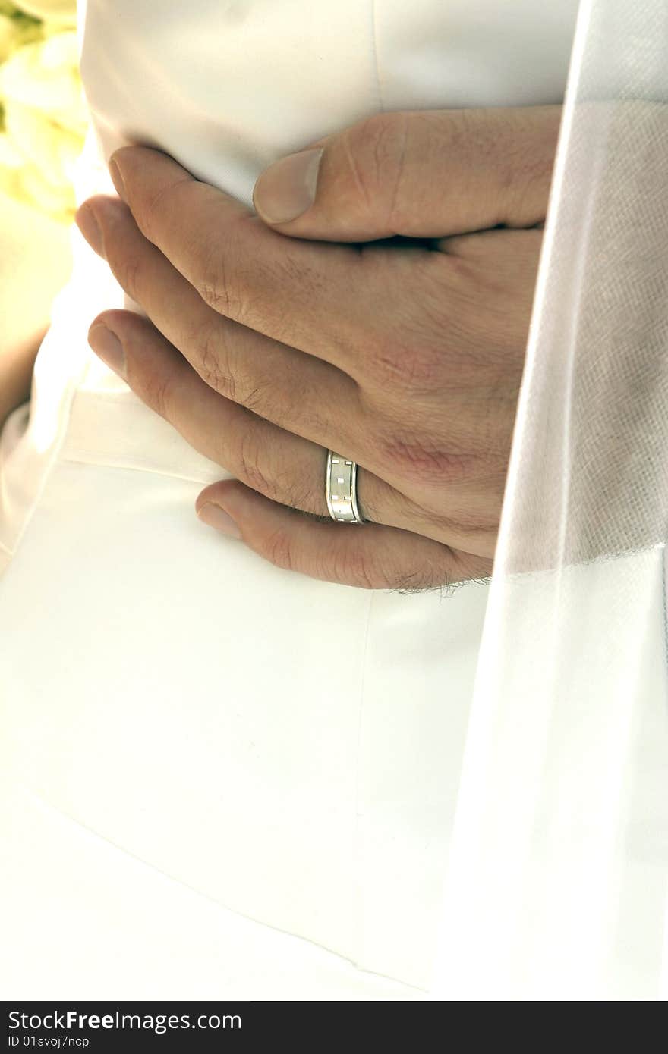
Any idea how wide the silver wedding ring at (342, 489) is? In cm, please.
0.8
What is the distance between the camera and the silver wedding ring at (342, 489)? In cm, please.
41.8
